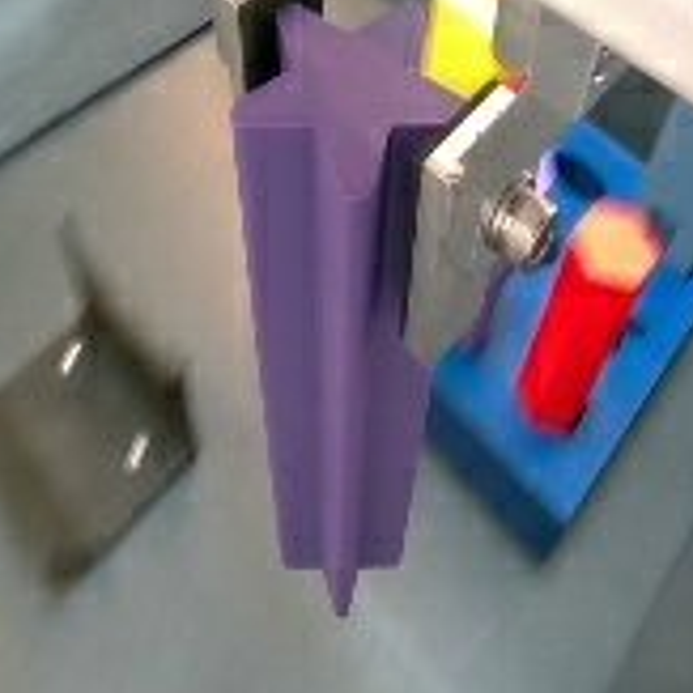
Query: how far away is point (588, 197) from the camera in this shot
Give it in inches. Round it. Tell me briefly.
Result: In this image, the depth of point (588, 197) is roughly 19 in.
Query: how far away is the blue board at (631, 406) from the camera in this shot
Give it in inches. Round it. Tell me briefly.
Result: In this image, the depth of the blue board at (631, 406) is roughly 16 in.
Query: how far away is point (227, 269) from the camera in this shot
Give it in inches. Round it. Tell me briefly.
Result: In this image, the depth of point (227, 269) is roughly 20 in.
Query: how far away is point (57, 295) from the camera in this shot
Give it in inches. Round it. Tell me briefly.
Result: In this image, the depth of point (57, 295) is roughly 19 in.
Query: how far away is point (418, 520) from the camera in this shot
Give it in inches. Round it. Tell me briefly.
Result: In this image, the depth of point (418, 520) is roughly 16 in.
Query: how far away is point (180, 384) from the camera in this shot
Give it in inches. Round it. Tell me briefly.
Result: In this image, the depth of point (180, 384) is roughly 15 in.
